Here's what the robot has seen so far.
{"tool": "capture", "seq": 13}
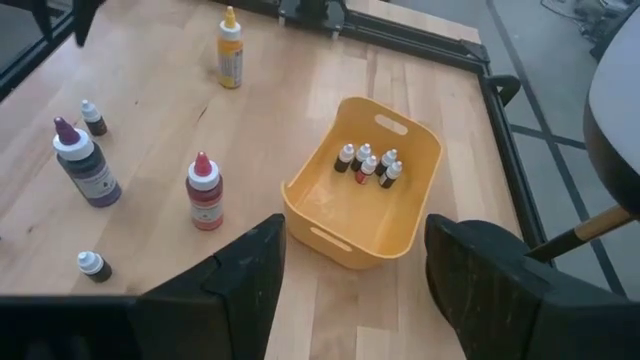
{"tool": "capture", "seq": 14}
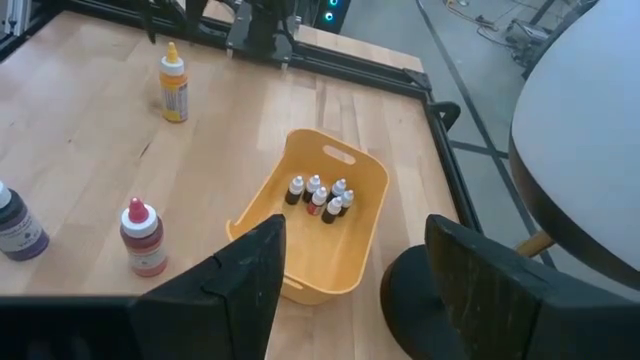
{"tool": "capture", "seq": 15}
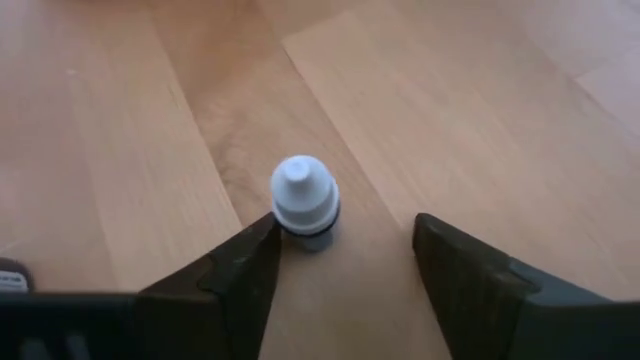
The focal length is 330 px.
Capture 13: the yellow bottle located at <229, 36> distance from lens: 17.1 inches.
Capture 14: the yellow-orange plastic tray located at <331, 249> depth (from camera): 16.6 inches.
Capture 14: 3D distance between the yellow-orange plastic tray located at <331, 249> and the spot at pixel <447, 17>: 163.6 inches.
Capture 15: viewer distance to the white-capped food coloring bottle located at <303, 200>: 3.2 inches.
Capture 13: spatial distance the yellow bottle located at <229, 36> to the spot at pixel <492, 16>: 132.3 inches.
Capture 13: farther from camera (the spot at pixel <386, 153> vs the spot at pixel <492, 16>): The spot at pixel <492, 16>.
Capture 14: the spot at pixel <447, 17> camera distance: 148.0 inches.
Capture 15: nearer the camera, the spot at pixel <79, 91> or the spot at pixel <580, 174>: The spot at pixel <580, 174>.
